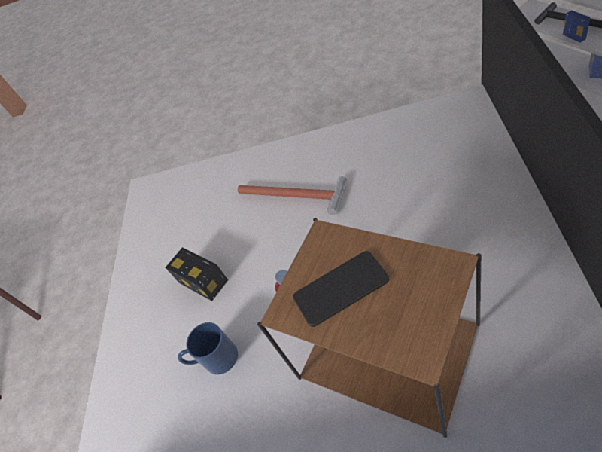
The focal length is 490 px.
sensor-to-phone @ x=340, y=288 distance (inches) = 32.4
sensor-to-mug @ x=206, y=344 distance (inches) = 43.7
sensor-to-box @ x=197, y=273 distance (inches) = 46.1
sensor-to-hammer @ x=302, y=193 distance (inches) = 51.6
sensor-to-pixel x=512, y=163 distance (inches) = 47.6
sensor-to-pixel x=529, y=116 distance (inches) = 42.8
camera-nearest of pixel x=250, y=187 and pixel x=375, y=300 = pixel x=375, y=300
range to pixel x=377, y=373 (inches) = 38.7
